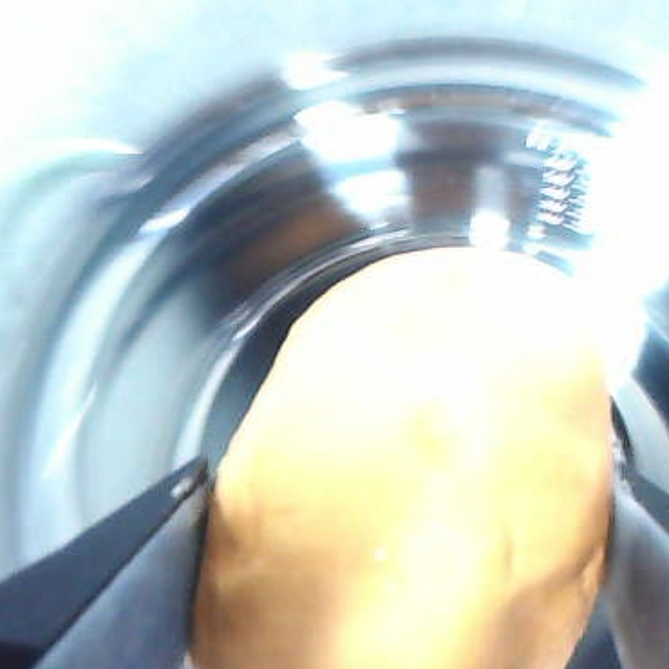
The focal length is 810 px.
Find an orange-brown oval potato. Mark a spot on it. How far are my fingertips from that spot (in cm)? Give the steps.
Where the fingertips would meet: pixel (402, 478), depth ≈ 13.4 cm
Orange-brown oval potato: pixel (411, 518), depth ≈ 9.3 cm
Forward = object depth - fingertip depth = 9.3 - 13.4 = -4.1 cm
Right of the fingertips ≈ 0.1 cm
Down from the fingertips ≈ -0.3 cm
Total distance = sqrt(forward^2 + right^2 + down^2) = sqrt((-4.1)^2 + 0.1^2 + (-0.3)^2) = 4.1 cm
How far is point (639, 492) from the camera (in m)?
0.12
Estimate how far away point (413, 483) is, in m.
0.10
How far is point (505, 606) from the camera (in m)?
0.09
